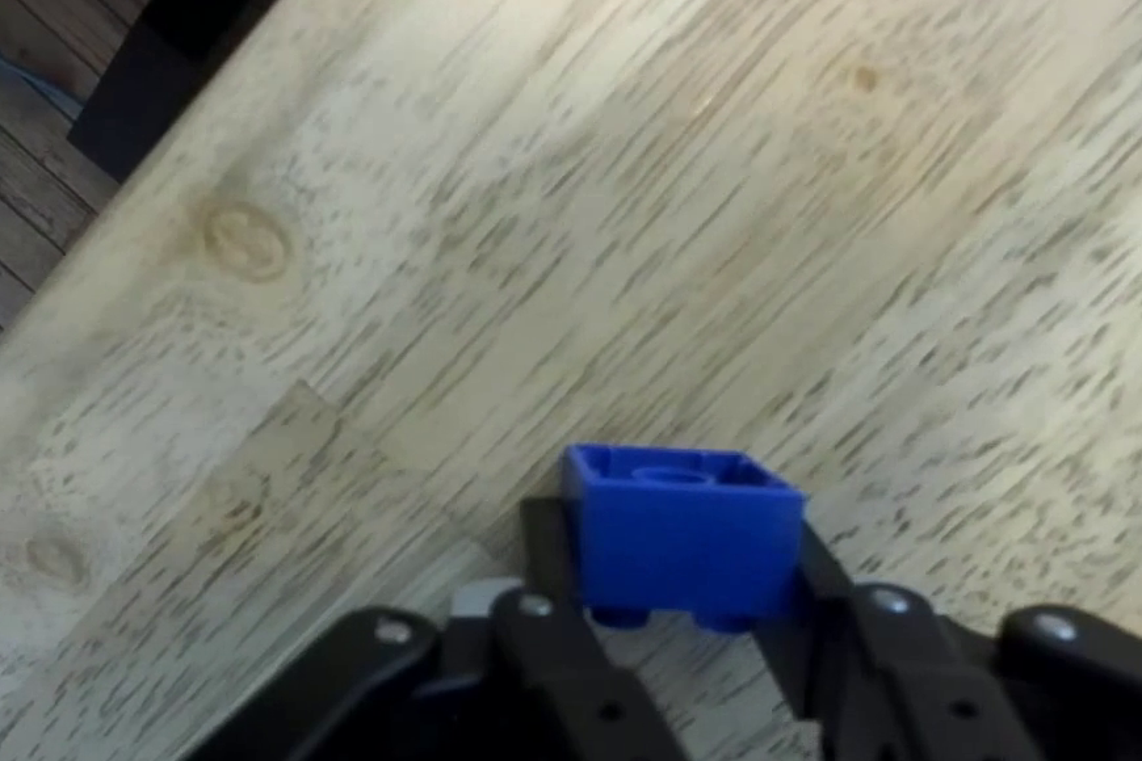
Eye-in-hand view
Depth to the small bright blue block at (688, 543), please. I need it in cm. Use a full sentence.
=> The small bright blue block at (688, 543) lies at roughly 13.8 centimeters from the camera.
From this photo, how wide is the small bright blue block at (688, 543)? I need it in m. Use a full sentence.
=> In reality, the small bright blue block at (688, 543) is 0.033 meters wide.
